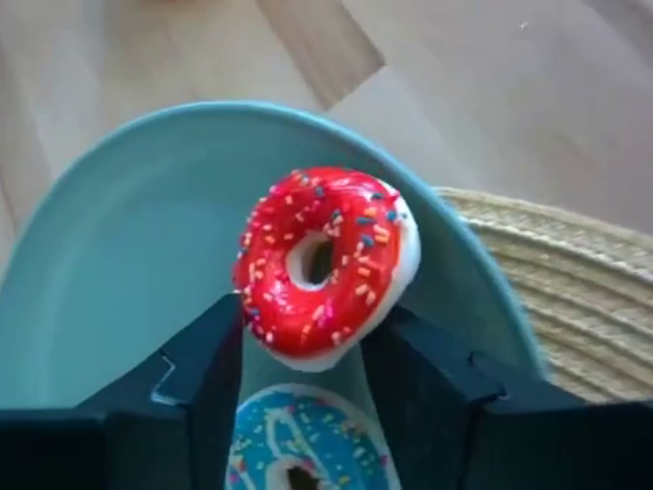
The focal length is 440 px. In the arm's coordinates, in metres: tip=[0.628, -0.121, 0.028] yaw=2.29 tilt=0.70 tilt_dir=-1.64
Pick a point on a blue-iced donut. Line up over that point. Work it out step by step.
Blue-iced donut: pixel (290, 443)
Going straight down, the gripper lands at: (309, 318)
Error right in the image ≈ -0.004 m
Error up in the image ≈ -0.029 m
Image right, in the arm's axes = (cos(yaw), sin(yaw)) = (cos(2.29), sin(2.29)) = (-0.659, 0.752)
Image up, in the arm's axes = (-sin(yaw), cos(yaw)) = (-0.752, -0.659)
Move = error right · image right + error up · image up = -0.004 · (-0.659, 0.752) + (-0.029) · (-0.752, -0.659) = (0.024, 0.016) m
New position = tip + move = (0.628, -0.121) + (0.024, 0.016) = (0.652, -0.105) m
Distance to move = √(0.024² + 0.016²) = 0.029 m
Lined up already (within 0.02 m)? 0.029 ≥ 0.02, so no
